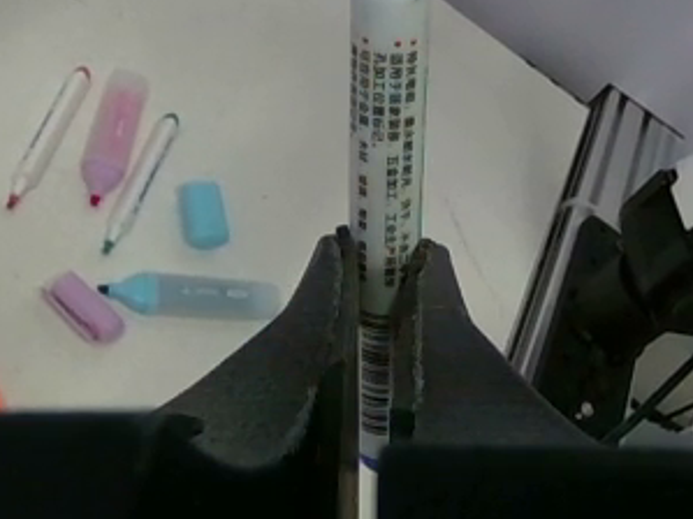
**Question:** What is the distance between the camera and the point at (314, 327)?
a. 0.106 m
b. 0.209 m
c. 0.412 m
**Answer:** a

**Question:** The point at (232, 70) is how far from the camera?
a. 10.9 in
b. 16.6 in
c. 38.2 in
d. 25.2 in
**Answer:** d

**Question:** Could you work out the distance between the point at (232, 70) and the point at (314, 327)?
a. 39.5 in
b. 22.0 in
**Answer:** b

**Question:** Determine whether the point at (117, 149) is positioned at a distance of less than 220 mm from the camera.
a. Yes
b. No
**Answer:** b

